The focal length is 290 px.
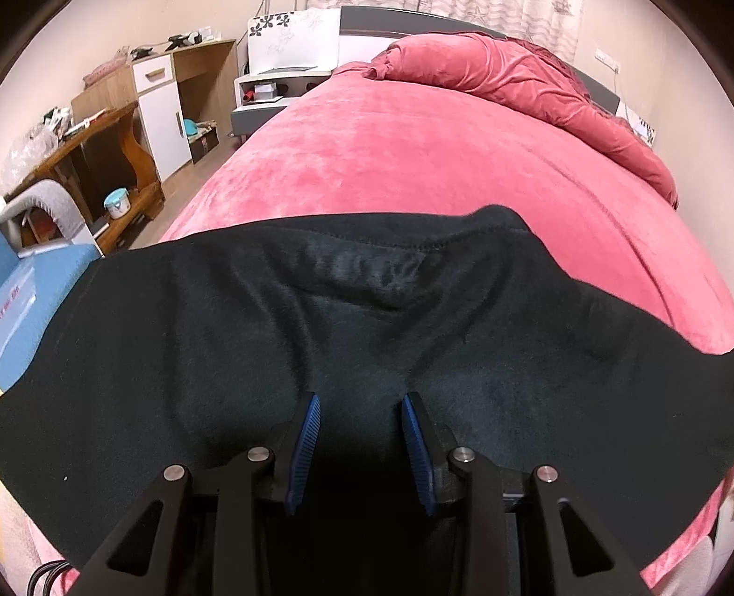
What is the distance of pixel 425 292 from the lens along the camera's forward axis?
0.434 feet

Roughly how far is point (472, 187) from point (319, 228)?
20.2cm

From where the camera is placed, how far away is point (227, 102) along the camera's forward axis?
145.8 centimetres

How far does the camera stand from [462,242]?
136 millimetres

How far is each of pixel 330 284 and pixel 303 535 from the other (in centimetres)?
11.0

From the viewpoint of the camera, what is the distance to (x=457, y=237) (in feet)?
0.449

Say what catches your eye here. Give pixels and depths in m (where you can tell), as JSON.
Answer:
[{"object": "rumpled red duvet", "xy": [530, 85]}, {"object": "blue box", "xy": [21, 295]}, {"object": "pink bed", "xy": [437, 151], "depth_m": 0.325}]

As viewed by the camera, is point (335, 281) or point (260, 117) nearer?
point (335, 281)

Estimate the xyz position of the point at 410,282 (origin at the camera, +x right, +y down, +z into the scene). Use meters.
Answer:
(0.020, -0.007, 0.133)

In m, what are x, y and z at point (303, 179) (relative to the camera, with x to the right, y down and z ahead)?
(-0.062, -0.119, 0.265)

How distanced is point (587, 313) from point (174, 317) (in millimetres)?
225

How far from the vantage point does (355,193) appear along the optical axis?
0.246 metres

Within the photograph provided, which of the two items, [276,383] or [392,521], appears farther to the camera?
[276,383]

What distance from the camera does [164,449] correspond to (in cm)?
8.7

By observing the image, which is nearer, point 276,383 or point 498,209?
point 276,383

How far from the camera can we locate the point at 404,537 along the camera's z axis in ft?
0.267

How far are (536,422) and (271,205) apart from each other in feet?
0.825

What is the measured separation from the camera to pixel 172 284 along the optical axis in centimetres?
12.9
